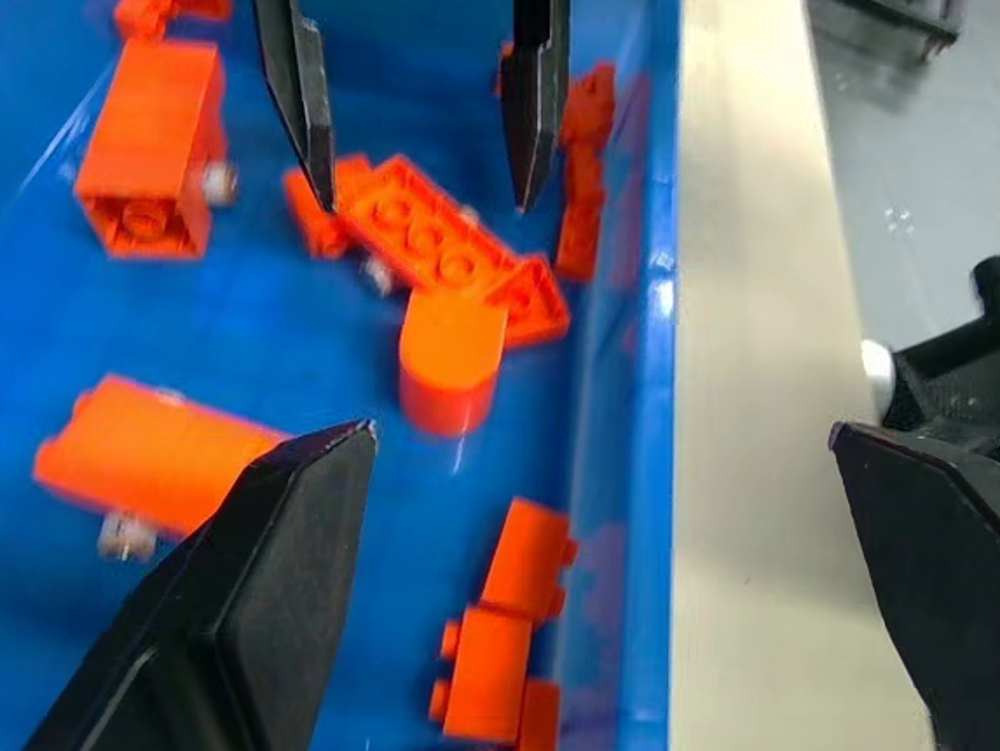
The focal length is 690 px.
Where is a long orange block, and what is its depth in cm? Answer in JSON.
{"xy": [156, 456], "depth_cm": 16.8}
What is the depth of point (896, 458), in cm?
8.5
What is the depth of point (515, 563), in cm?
18.5
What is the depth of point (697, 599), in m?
0.209
